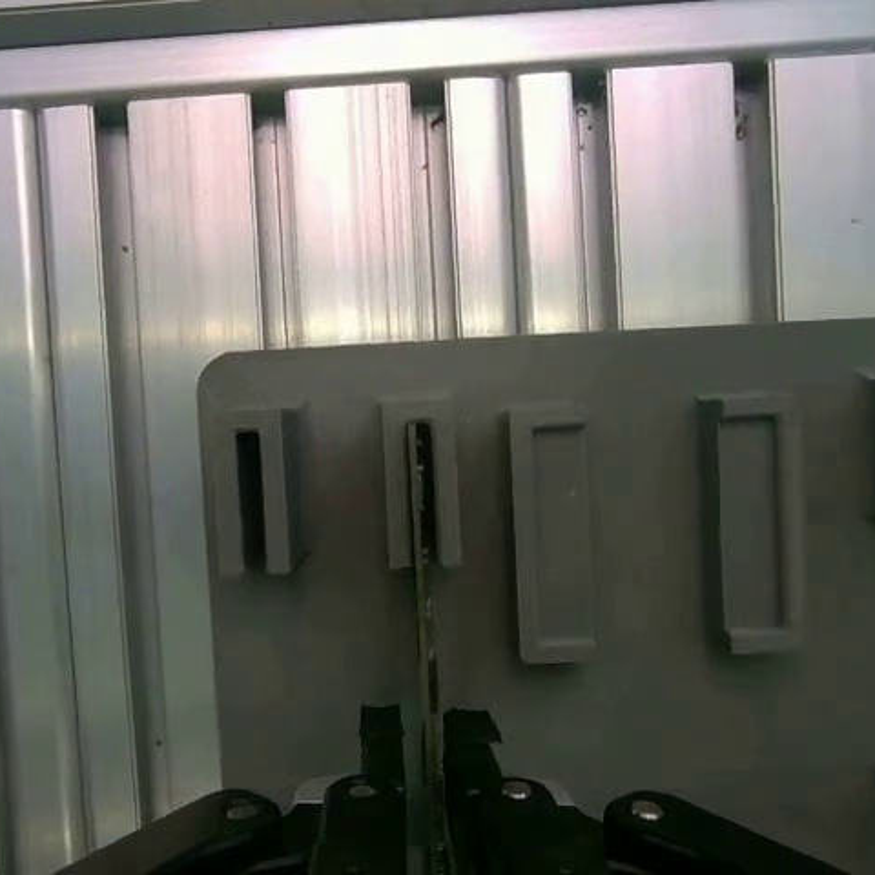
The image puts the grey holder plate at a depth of 6.8 inches.
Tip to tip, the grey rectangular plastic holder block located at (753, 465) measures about 2.3 inches.
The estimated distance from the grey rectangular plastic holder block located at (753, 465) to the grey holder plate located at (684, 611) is 1.5 inches.
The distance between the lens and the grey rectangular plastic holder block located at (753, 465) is 6.4 inches.
